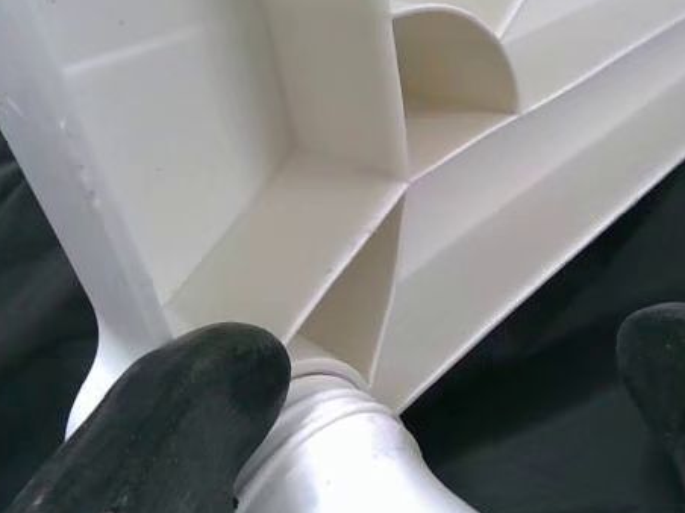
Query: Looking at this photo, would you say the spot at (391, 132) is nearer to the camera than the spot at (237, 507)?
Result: No
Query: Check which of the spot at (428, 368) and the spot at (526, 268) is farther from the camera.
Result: The spot at (526, 268)
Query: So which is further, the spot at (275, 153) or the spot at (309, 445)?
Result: The spot at (275, 153)
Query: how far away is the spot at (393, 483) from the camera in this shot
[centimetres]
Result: 9.6 cm
